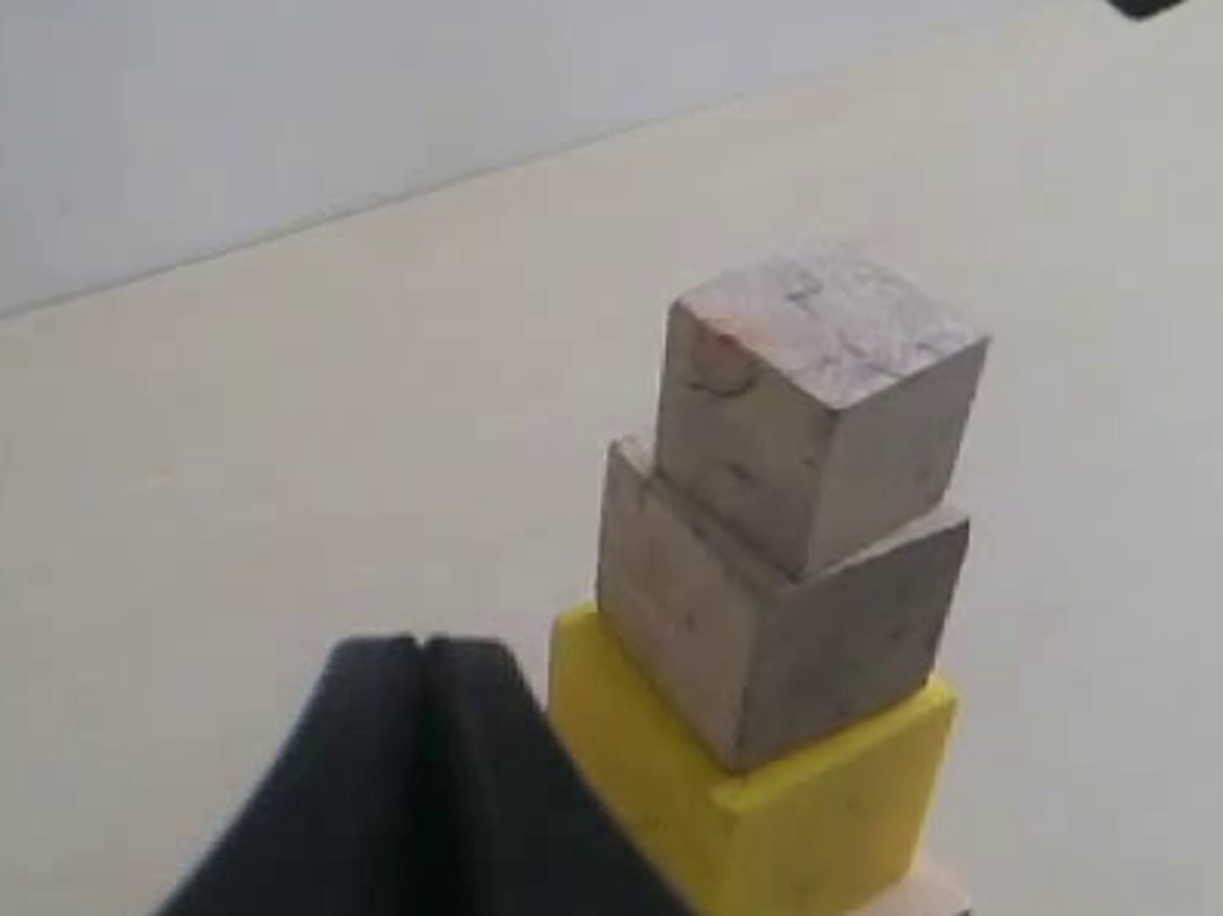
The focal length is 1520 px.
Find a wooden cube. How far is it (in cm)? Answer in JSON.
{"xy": [818, 382], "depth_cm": 25.6}
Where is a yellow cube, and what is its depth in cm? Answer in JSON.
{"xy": [778, 849], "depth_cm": 31.0}
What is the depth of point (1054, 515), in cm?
56.6
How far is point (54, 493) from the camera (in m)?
0.58
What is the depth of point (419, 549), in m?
0.56
